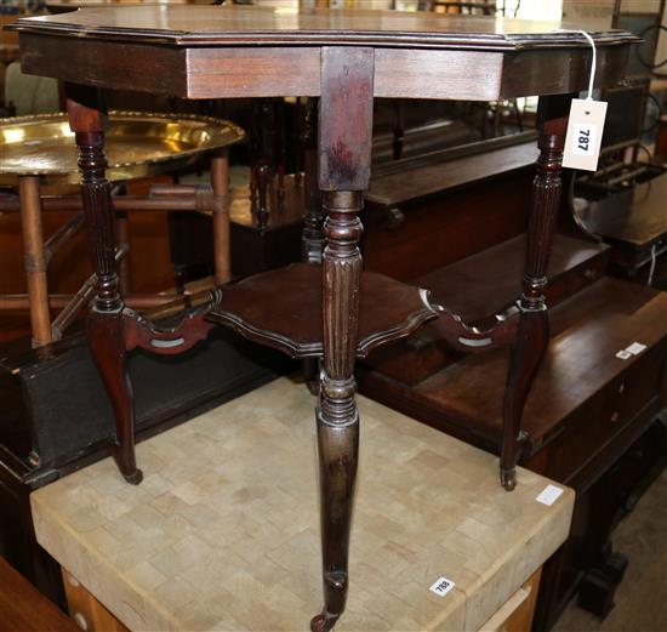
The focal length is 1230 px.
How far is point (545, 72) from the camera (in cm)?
152.7
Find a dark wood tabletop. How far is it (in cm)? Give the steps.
Pixel: (297, 53)
Endpoints: (21, 39), (622, 58)
Apparent size = sqrt((622 - 21)^2 + (58 - 39)^2) = 601 px
Actual size ≈ 71.4 cm
Depth = focal length * actual size / apparent size = 1230 * 71.4 / 601 = 146.1 cm
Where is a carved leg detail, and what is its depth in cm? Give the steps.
Pixel: (340, 303)
Endpoints: (330, 628), (349, 51)
Apparent size = sqrt((349 - 330)^2 + (628 - 51)^2) = 577 px
Actual size ≈ 71.4 cm
Depth = focal length * actual size / apparent size = 1230 * 71.4 / 577 = 152.2 cm
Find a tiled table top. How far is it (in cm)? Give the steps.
Pixel: (268, 524)
Endpoints: (35, 521), (566, 528)
Apparent size = sqrt((566 - 35)^2 + (528 - 521)^2) = 531 px
Actual size ≈ 83.4 cm
Depth = focal length * actual size / apparent size = 1230 * 83.4 / 531 = 193.2 cm
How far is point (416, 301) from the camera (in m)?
1.876
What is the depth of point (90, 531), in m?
1.903
